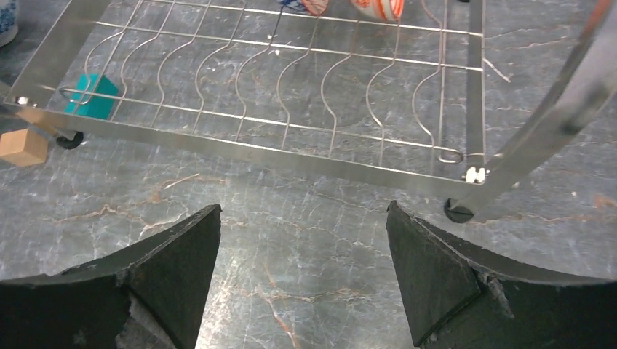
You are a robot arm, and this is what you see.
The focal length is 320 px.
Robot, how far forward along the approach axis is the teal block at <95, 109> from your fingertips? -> Looking down the gripper's axis, the fingertips are behind the teal block at <95, 109> by 16.8 cm.
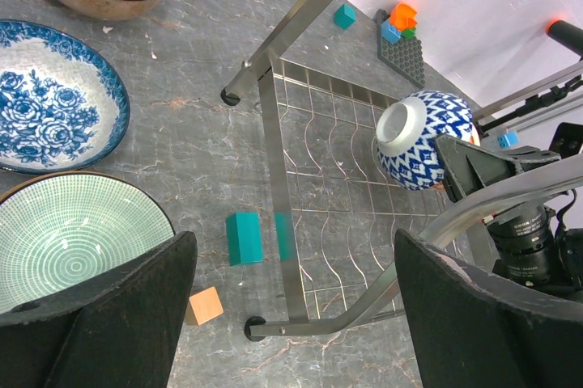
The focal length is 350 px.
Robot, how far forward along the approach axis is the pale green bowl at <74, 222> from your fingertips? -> Looking down the gripper's axis, the fingertips are behind the pale green bowl at <74, 222> by 6.6 cm.
